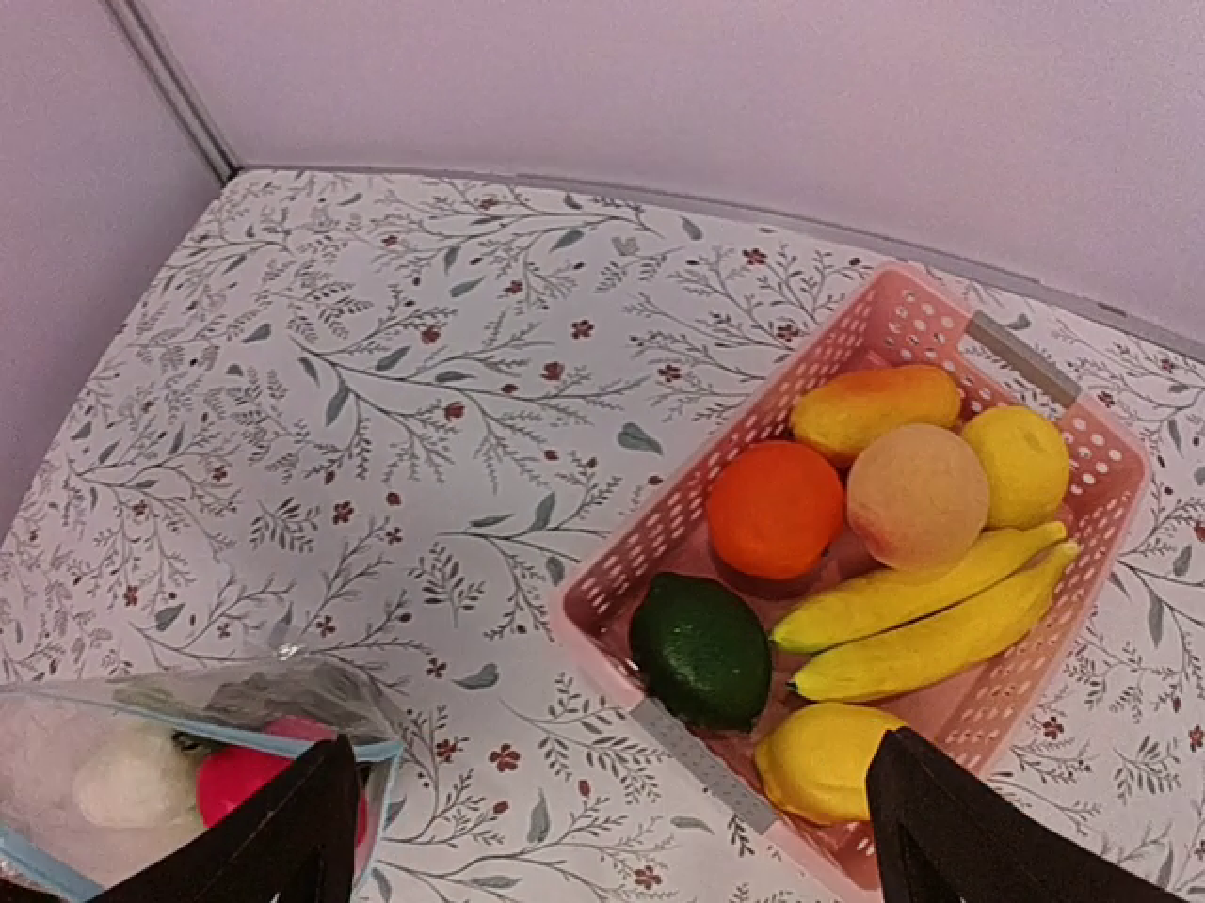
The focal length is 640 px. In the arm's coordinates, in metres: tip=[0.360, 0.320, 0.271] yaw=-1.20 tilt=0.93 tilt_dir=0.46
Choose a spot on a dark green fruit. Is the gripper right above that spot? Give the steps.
Dark green fruit: pixel (701, 648)
Spot straight below the gripper: (670, 763)
Offset right in the image ≈ 0.019 m
Offset up in the image ≈ 0.054 m
Image right, in the arm's axes = (cos(yaw), sin(yaw)) = (cos(-1.20), sin(-1.20)) = (0.362, -0.932)
Image up, in the arm's axes = (-sin(yaw), cos(yaw)) = (0.932, 0.362)
Move = offset right × image right + offset up × image up = 0.019 × (0.362, -0.932) + 0.054 × (0.932, 0.362) = (0.057, 0.002) m
New position = tip + move = (0.360, 0.320) + (0.057, 0.002) = (0.417, 0.322) m
Distance to move = √(0.057² + 0.002²) = 0.057 m
Lined up (within 0.02 m)? 0.057 ≥ 0.02, so no
